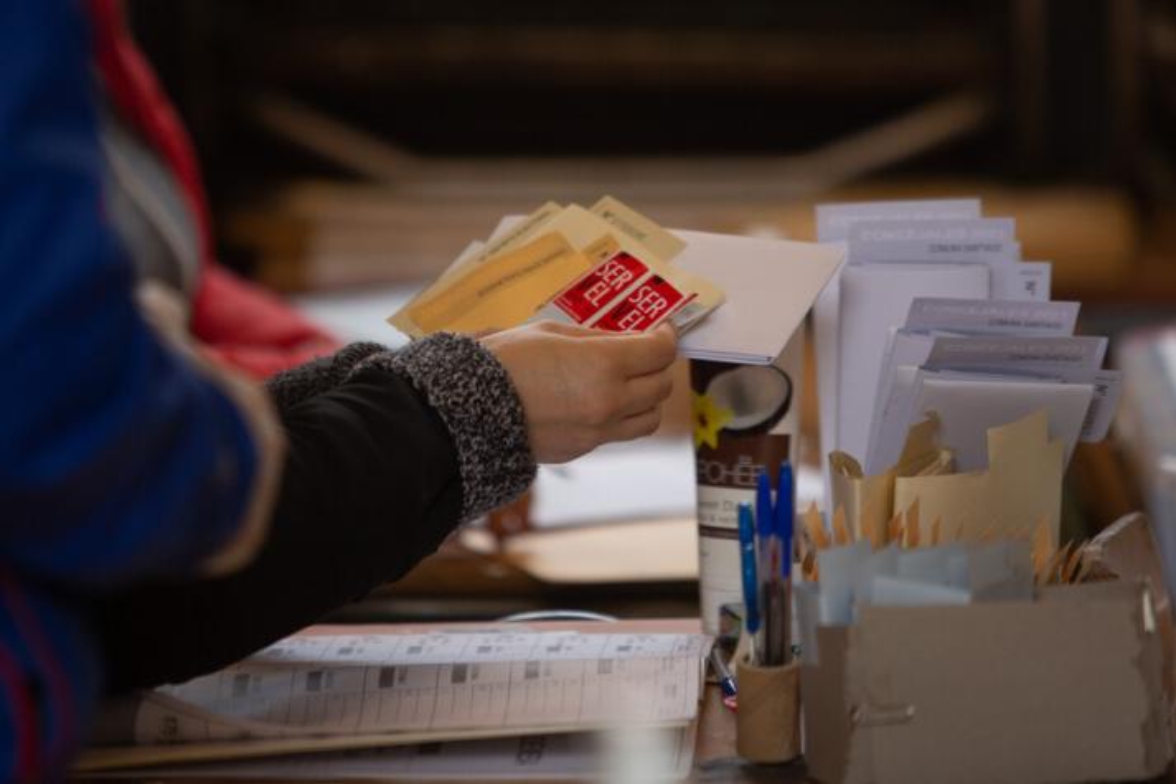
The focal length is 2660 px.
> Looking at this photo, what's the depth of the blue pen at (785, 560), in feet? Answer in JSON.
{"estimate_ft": 5.1}
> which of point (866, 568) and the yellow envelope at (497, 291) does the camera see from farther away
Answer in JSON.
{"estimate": "yellow envelope at (497, 291)"}
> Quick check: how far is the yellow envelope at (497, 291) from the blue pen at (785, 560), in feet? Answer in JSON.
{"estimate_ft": 1.1}
